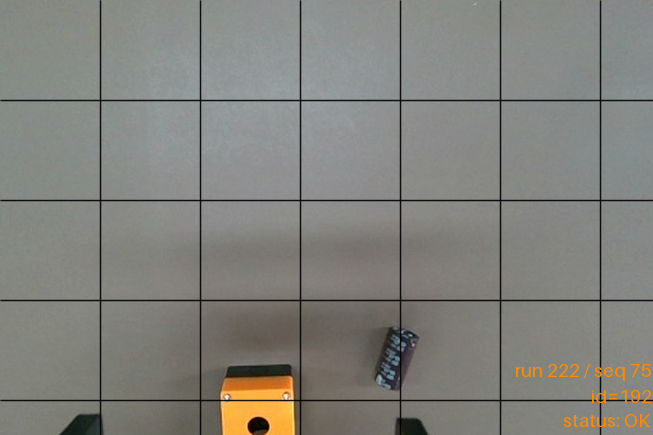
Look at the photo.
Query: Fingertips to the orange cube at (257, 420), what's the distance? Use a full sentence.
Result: The Euclidean distance from the gripper fingertips to the orange cube at (257, 420) is 36.1 centimeters.
